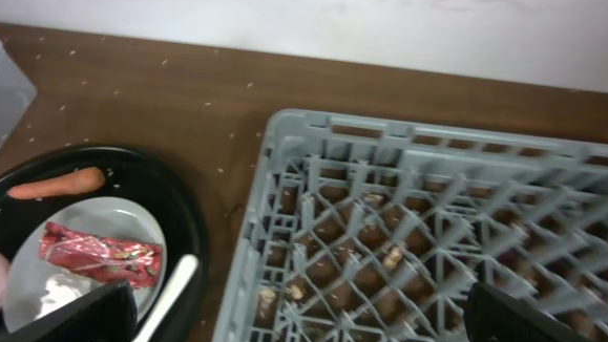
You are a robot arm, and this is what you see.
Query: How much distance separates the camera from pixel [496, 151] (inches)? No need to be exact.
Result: 17 in
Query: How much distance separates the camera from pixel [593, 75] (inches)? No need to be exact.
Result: 21 in
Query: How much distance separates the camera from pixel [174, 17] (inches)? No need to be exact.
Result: 23 in
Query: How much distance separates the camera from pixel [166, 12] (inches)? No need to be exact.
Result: 23 in
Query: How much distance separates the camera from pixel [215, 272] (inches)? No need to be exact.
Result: 16 in
